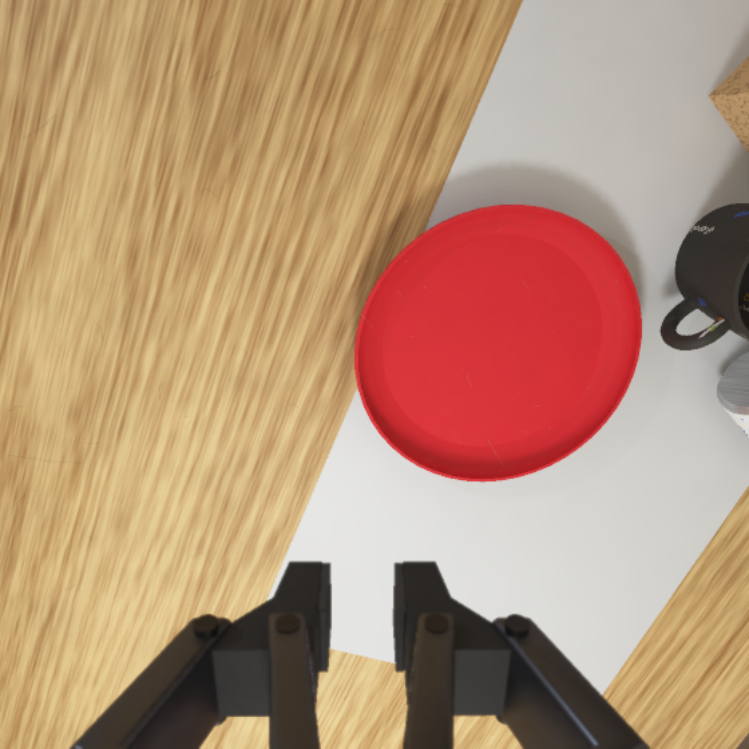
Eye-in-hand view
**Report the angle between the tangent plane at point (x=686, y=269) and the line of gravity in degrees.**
6

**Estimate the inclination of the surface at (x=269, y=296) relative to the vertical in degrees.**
90

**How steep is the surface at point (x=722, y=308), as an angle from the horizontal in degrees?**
87

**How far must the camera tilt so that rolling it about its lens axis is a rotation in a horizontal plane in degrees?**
23

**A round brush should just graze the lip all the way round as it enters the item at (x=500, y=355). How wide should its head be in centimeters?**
19.7

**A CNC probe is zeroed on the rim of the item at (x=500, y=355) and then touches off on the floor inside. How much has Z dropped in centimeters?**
1.7

